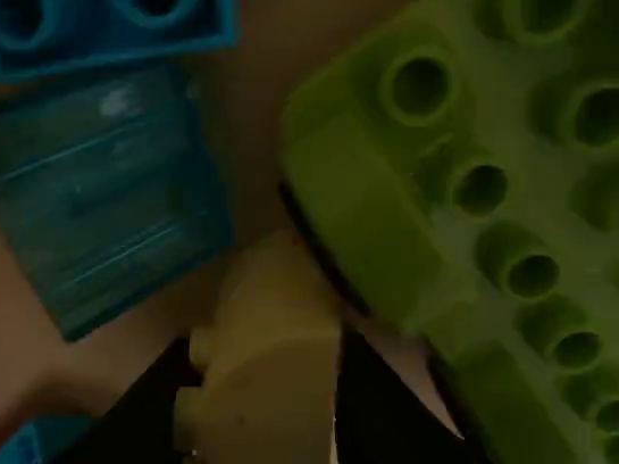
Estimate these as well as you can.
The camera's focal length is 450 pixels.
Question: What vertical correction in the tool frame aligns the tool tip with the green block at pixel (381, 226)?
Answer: up by 4.5 centimetres

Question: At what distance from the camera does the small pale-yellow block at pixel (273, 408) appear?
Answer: 6.5 centimetres

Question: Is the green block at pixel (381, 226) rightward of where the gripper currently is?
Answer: yes

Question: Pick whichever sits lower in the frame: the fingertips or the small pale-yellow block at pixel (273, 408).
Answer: the small pale-yellow block at pixel (273, 408)

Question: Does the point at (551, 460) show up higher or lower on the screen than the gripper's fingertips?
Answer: lower

